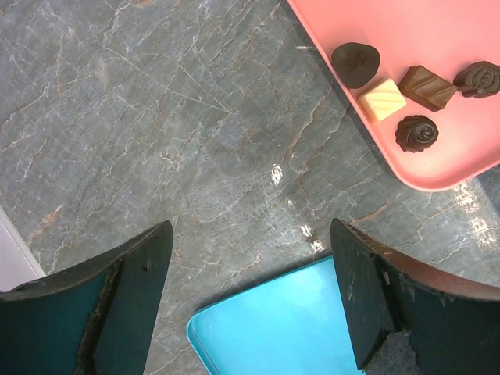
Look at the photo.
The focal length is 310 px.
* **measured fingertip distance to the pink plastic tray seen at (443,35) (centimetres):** 20.5
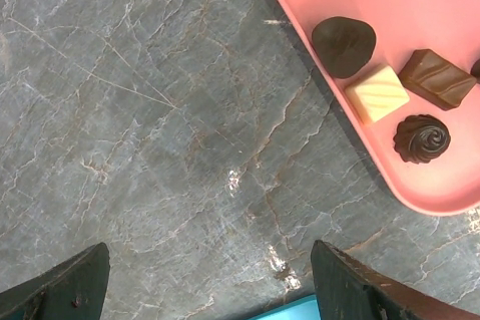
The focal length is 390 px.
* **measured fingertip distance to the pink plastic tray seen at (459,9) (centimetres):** 19.7
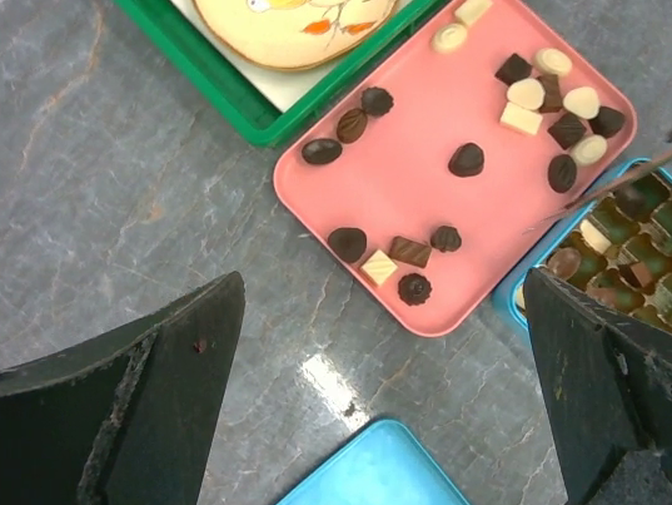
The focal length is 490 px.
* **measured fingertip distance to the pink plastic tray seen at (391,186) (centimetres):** 31.4
